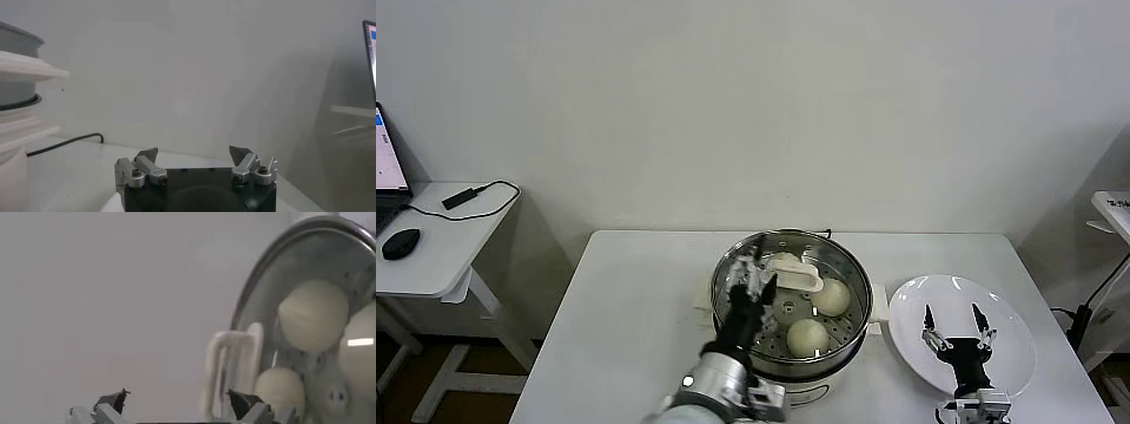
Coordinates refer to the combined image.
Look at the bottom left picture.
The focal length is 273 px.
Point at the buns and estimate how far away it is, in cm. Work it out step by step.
Pixel: (312, 315)
Opposite edges: (290, 342), (340, 288)
Size in the image = sqrt((340 - 290)^2 + (342 - 288)^2) = 74 px
True size ≈ 6.9 cm
Depth = focal length * true size / size in the image = 273 * 6.9 / 74 = 25.5 cm
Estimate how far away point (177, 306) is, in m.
0.618
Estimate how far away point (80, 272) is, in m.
0.594
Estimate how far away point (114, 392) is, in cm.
56.3
